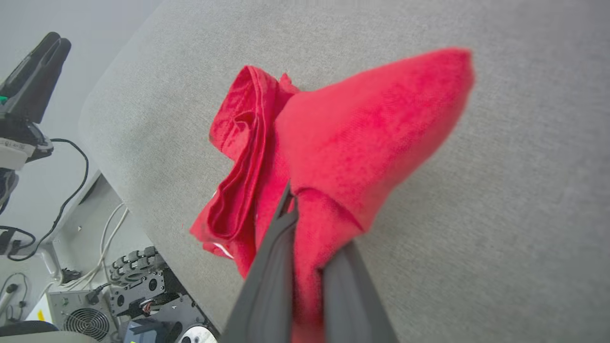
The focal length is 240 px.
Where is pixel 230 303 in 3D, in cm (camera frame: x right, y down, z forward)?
(-7.2, 13.3, 22.7)

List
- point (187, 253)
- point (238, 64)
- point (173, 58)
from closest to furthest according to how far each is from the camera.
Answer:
point (187, 253)
point (238, 64)
point (173, 58)

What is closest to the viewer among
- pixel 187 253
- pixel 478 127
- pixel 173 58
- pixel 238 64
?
pixel 478 127

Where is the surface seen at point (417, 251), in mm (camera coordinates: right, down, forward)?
(85, 62, 172)

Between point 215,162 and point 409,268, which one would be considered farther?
point 215,162

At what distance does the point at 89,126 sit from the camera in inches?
18.22

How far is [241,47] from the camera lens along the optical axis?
1.098 feet

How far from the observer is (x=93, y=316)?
665 mm

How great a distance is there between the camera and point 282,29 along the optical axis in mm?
318

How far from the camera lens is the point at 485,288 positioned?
5.92 inches

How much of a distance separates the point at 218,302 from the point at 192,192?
12.8 cm

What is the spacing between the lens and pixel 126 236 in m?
0.95

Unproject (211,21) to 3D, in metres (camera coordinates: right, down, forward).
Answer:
(-0.160, -0.256, 0.400)

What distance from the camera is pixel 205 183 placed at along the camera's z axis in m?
0.28

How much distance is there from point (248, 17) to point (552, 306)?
0.46 metres

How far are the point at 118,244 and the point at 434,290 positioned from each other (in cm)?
118.3

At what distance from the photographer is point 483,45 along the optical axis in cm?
20.9

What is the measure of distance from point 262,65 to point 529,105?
27.6 centimetres

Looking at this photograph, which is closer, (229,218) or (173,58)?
(229,218)

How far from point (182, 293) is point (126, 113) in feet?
1.29

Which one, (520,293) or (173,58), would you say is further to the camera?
(173,58)

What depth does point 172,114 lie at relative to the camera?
1.123 ft

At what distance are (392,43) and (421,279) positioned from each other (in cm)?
22.7
